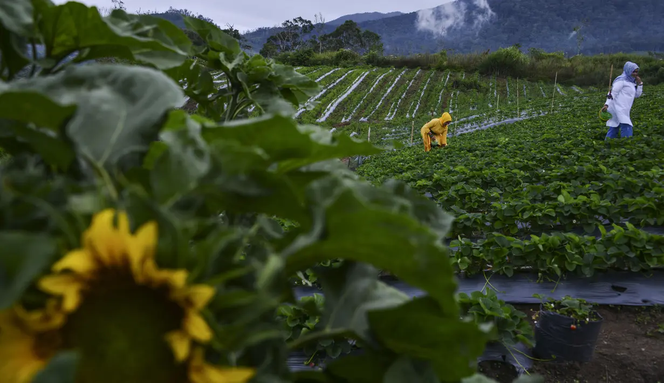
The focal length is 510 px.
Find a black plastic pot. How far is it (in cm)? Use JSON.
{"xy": [565, 337], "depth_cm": 257.0}
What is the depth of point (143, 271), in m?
1.680
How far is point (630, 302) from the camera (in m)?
2.778
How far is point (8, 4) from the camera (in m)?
1.768
